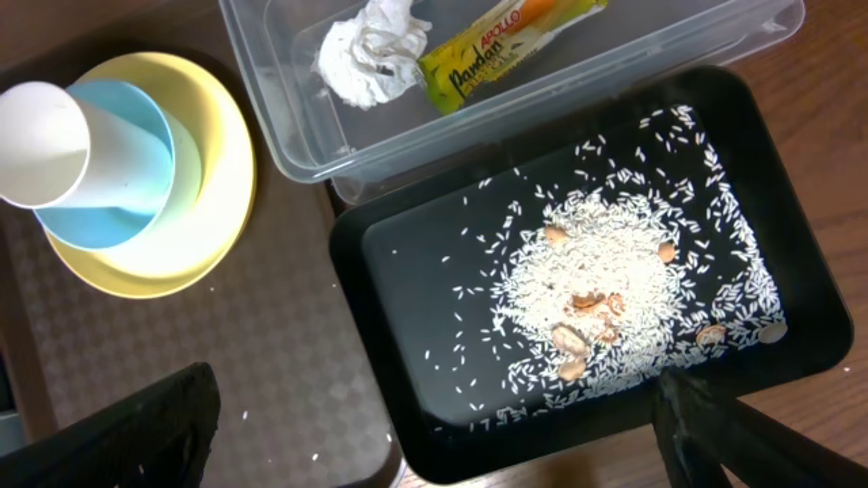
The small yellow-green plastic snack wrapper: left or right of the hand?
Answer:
Right
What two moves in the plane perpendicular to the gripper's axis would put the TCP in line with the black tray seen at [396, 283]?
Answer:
Left 25 mm, down 89 mm
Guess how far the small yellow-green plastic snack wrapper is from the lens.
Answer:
289 mm
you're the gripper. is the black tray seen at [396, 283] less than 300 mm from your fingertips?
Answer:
Yes
